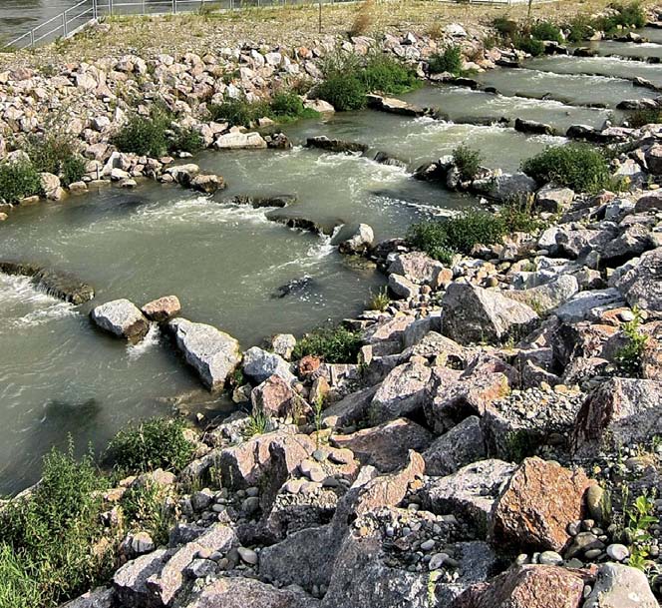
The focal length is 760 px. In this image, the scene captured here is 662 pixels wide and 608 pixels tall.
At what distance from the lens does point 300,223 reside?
17.4m

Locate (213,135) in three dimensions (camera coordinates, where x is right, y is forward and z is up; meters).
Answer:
(-3.62, 23.44, 5.21)

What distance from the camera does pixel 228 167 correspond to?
70.3 ft

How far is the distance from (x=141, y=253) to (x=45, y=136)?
7035 mm

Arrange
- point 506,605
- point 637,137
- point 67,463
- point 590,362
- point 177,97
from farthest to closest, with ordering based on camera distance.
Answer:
point 177,97 → point 637,137 → point 67,463 → point 590,362 → point 506,605

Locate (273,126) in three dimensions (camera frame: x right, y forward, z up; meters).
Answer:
(-1.89, 24.95, 5.84)

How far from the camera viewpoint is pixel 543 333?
9148 mm

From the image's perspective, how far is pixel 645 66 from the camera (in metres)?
32.4

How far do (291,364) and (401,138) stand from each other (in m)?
13.3

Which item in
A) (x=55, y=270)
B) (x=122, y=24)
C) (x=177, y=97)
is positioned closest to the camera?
(x=55, y=270)

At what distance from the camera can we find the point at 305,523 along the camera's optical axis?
21.5 ft

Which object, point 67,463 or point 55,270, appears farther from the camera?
point 55,270

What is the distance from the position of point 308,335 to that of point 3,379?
196 inches

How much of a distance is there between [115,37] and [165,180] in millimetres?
11292

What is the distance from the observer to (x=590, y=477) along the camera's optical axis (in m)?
5.40

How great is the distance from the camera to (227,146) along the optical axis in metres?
22.9

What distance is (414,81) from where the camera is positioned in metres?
29.8

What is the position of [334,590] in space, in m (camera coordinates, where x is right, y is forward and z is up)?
(0.02, 5.26, -1.98)

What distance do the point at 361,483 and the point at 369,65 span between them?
998 inches

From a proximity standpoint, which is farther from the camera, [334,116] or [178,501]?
[334,116]

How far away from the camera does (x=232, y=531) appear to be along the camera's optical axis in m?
6.73

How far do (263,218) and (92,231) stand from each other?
3970 millimetres

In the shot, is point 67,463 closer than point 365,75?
Yes
